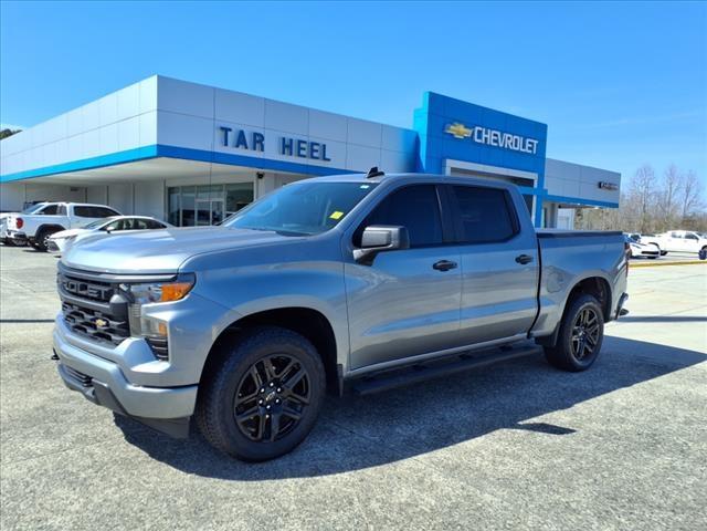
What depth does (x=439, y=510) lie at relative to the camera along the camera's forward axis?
9.45 ft

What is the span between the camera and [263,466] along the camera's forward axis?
11.0 ft

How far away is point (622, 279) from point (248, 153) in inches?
634

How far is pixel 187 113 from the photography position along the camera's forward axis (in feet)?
59.5

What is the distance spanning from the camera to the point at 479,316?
453 centimetres

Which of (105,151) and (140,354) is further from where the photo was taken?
(105,151)

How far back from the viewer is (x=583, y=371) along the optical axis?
5.76 meters

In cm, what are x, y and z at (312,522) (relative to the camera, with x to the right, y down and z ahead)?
(-22, 134, 275)

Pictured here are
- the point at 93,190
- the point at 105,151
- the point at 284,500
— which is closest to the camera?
the point at 284,500

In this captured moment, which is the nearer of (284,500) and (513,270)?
(284,500)

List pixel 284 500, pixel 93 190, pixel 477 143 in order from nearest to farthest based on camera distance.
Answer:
pixel 284 500, pixel 477 143, pixel 93 190

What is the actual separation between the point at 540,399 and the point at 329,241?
2.56 m

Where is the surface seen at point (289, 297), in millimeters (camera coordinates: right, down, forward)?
(-401, 199, 3332)

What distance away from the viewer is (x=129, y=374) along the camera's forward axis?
2.96 m

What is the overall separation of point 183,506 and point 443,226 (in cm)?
280

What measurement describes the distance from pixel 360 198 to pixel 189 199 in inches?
1002

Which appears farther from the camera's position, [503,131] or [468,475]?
[503,131]

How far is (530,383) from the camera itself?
207 inches

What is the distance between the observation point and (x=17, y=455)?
3469mm

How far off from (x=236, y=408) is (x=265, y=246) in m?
1.02

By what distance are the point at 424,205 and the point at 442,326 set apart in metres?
1.01

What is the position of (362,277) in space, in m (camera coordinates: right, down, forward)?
(0.07, 0.08, 3.71)

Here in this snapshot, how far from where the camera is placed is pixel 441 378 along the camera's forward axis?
5273 millimetres
